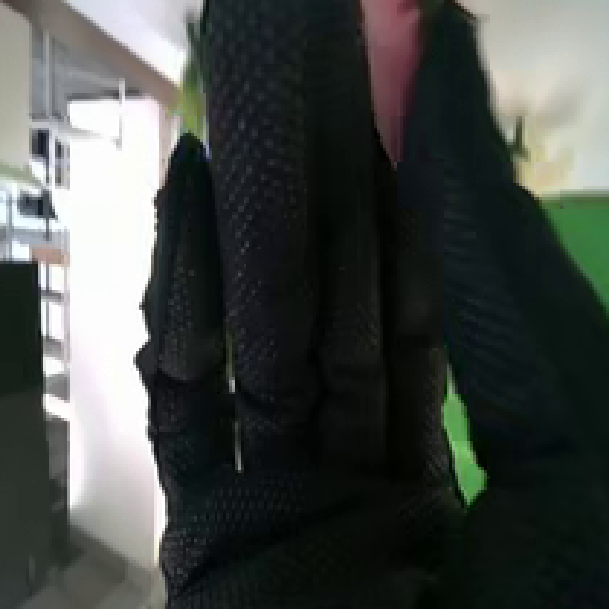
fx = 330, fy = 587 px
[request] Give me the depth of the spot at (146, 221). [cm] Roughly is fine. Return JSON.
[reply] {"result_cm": 280}
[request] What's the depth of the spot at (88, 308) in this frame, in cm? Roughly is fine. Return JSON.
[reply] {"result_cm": 298}
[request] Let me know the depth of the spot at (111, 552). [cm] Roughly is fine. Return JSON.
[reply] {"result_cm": 296}
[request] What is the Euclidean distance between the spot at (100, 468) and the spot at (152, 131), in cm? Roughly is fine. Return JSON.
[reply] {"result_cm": 177}
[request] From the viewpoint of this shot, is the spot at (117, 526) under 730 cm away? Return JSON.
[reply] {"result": true}
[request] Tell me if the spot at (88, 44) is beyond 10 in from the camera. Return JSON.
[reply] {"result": false}
